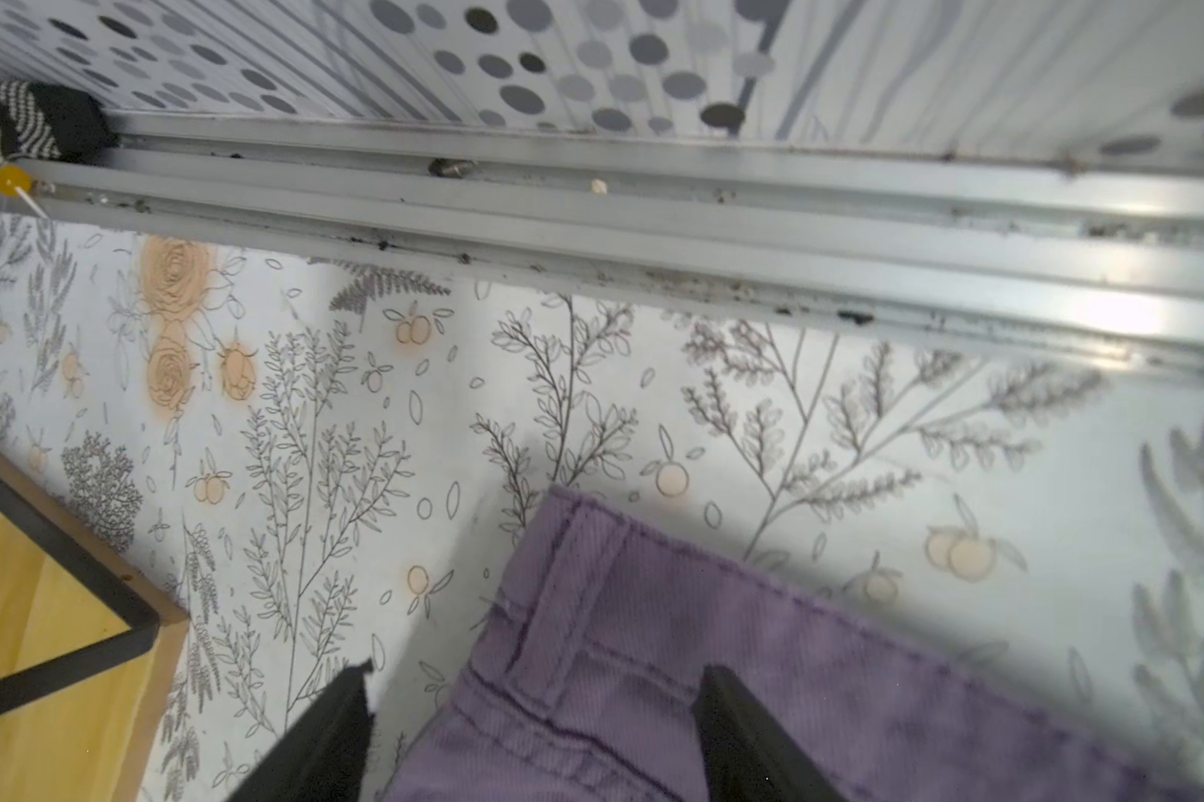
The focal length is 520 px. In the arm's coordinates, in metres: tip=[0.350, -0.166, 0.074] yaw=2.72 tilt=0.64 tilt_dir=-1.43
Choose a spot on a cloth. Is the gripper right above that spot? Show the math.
Cloth: pixel (543, 797)
Going straight down, the gripper lands at: (596, 619)
Gap right in the picture ≈ -0.014 m
Gap up in the picture ≈ -0.042 m
Picture right, in the arm's axes = (cos(yaw), sin(yaw)) = (cos(2.72), sin(2.72)) = (-0.912, 0.409)
Picture up, in the arm's axes = (-sin(yaw), cos(yaw)) = (-0.409, -0.912)
Move = gap right * picture right + gap up * picture up = -0.014 * (-0.912, 0.409) + (-0.042) * (-0.409, -0.912) = (0.030, 0.033) m
Goal = tip + move = (0.350, -0.166) + (0.030, 0.033) = (0.380, -0.133) m
Length of the move = sqrt(0.030^2 + 0.033^2) = 0.045 m
Lined up (within 0.02 m)? 0.045 >= 0.02, so no
